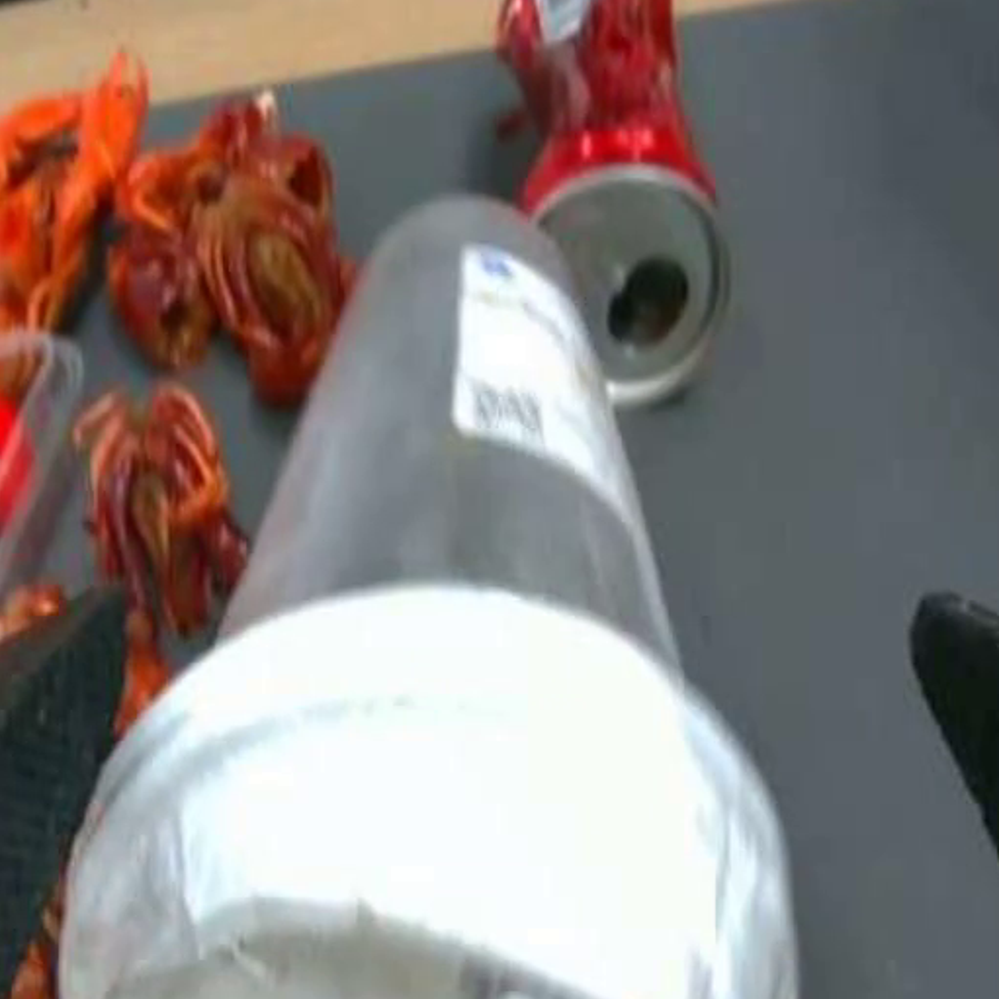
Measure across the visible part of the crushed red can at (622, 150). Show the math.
Real size ≈ 4.0 cm
Edges: (529, 171), (691, 136)
Size in the image = sqrt((691 - 529)^2 + (171 - 136)^2) = 166 px
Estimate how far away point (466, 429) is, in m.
0.126
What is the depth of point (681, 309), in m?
0.241
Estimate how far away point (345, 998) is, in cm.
8.7
